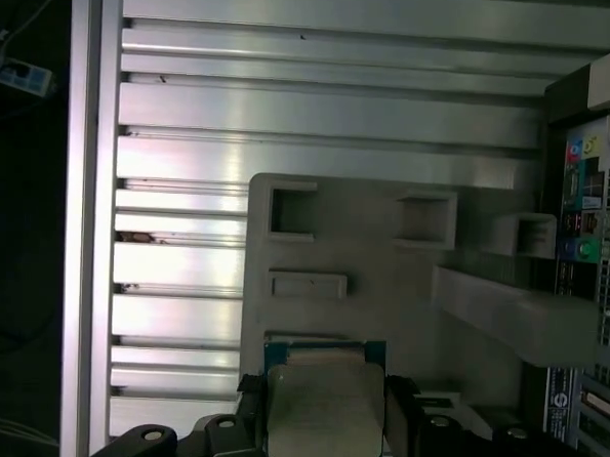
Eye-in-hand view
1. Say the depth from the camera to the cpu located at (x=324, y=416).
14.2 cm.
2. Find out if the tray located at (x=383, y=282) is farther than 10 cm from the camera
Yes.
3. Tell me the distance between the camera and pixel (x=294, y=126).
30.6 cm.
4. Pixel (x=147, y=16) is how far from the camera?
29.9 cm.
